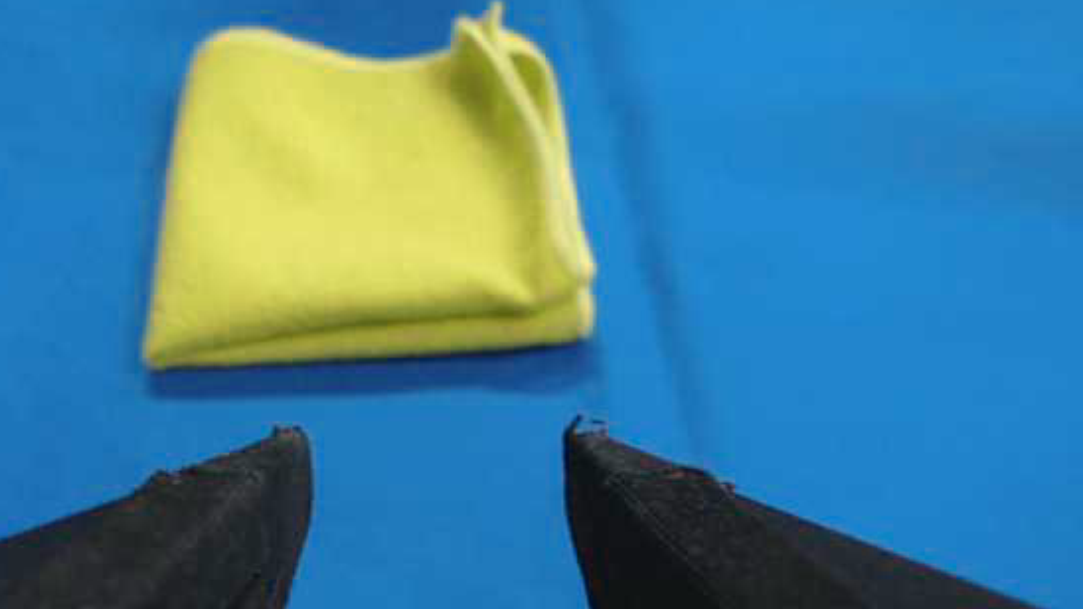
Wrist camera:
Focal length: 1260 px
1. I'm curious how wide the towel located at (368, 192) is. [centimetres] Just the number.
13.8
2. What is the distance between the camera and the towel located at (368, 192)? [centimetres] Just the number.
42.4
